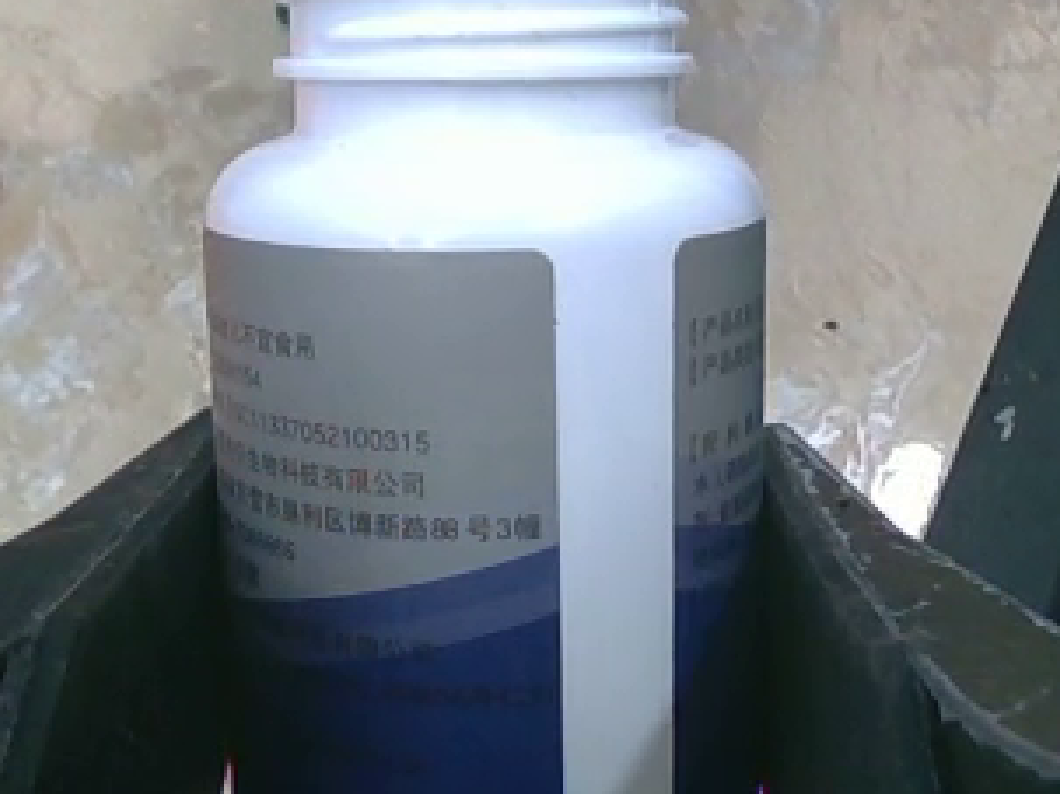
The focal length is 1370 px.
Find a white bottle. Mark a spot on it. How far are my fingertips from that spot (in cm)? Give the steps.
Where the fingertips would meet: at (499, 442), depth: about 14.8 cm
White bottle: at (488, 285), depth: about 10.1 cm
Ahead = object depth - fingertip depth = 10.1 - 14.8 = -4.7 cm
Right of the fingertips: about 0.2 cm
Down from the fingertips: about -1.9 cm
Distance = sqrt(ahead^2 + right^2 + down^2) = sqrt((-4.7)^2 + 0.2^2 + (-1.9)^2) = 5.1 cm
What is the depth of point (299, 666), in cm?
11.0
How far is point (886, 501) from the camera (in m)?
0.31
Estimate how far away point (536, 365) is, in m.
0.10
